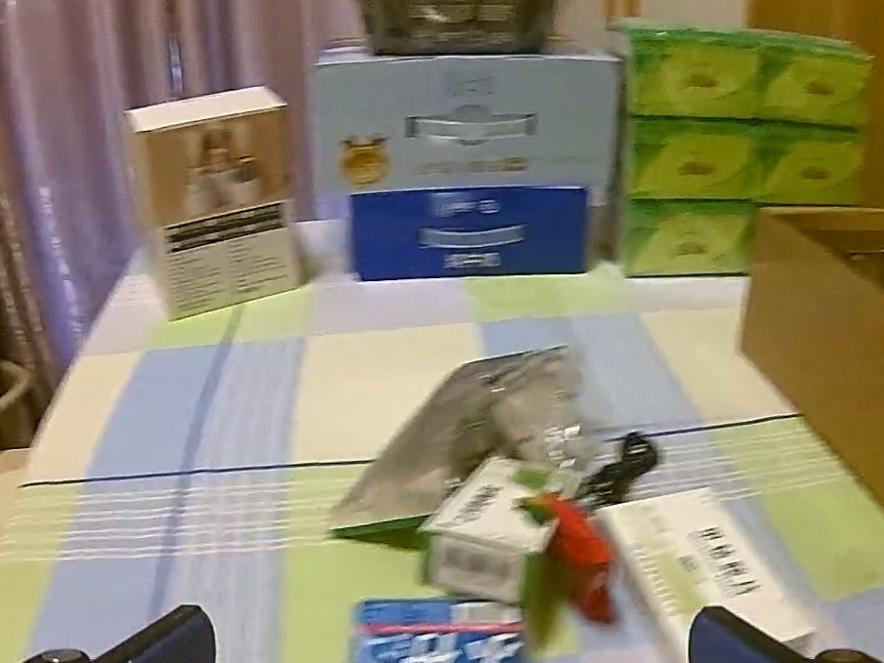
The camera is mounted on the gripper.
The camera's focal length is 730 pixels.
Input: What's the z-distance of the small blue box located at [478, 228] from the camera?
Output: Looks like 0.669 m.
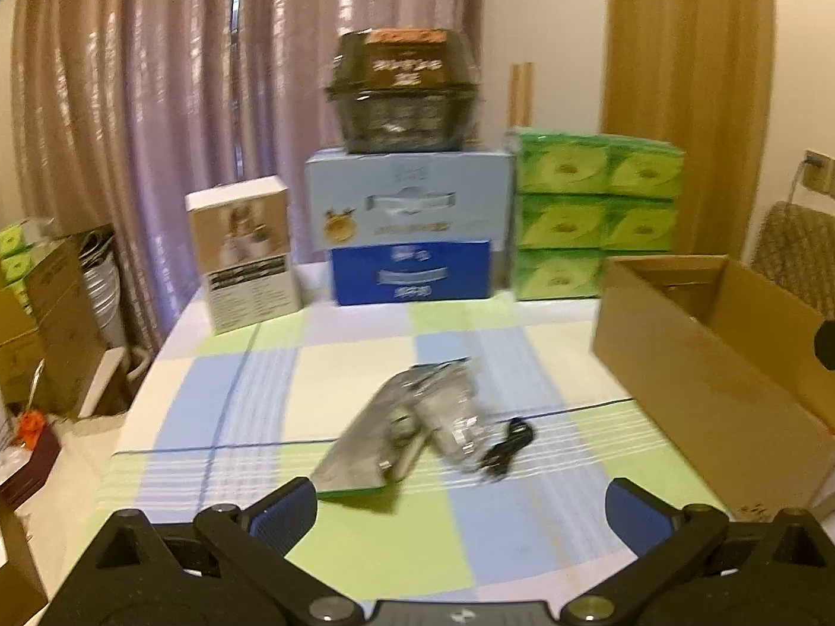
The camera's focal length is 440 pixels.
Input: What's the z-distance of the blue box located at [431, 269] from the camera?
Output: Looks like 0.613 m.
